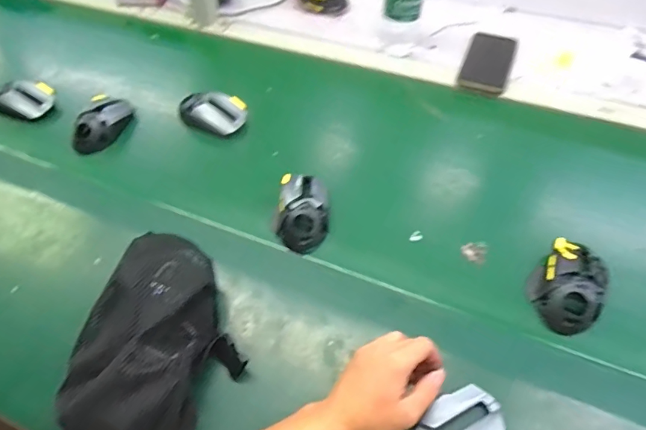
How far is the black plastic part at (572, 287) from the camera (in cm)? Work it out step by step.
Edges: (594, 253), (544, 325)
Real size: about 9.9 cm
Size in the image = sqrt((594 - 544)^2 + (325 - 253)^2) = 88 px
Focal length: about 460 px
Depth = focal length * real size / size in the image = 460 * 9.9 / 88 = 51.8 cm
